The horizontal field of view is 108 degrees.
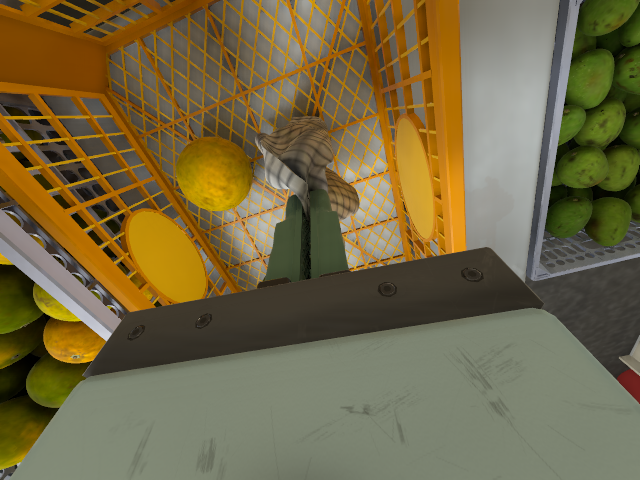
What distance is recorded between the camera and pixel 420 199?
0.703ft

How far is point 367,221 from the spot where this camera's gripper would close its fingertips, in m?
0.17

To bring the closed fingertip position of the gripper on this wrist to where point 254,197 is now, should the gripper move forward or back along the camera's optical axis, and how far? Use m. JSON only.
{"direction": "forward", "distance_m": 0.137}

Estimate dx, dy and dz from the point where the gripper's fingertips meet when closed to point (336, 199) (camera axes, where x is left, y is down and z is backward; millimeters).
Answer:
(-19, -10, -37)

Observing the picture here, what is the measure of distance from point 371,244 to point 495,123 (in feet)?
0.62

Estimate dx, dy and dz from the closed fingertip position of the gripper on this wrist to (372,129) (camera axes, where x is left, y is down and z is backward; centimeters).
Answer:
(-6.3, -9.7, -10.1)

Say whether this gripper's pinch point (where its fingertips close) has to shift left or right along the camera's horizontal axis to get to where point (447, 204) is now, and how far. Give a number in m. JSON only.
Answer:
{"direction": "right", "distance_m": 0.096}

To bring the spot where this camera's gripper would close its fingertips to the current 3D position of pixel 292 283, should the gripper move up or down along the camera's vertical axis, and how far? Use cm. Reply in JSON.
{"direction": "down", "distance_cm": 3.5}

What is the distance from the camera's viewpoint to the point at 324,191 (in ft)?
0.46

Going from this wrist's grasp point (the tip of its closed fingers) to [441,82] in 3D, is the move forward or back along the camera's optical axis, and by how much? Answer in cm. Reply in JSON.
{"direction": "back", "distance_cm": 2.4}

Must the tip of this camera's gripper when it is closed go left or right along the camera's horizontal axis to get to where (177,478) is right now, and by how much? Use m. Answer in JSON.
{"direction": "left", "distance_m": 0.017}

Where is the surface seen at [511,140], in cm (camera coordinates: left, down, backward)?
(-21.1, -11.0, -25.8)

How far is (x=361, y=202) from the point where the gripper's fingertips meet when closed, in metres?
0.15

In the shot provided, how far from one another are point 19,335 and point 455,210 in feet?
1.40

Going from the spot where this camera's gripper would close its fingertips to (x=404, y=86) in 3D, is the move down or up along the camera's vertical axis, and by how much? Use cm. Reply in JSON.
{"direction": "up", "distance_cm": 9.2}

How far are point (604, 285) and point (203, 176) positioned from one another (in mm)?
2080

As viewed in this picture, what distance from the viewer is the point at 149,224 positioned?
241 millimetres

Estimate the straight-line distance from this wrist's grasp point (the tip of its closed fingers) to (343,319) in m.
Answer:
0.10

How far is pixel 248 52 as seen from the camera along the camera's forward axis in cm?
21.9

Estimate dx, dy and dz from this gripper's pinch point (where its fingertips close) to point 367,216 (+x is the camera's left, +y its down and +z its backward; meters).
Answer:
(-0.068, -0.008, -0.151)
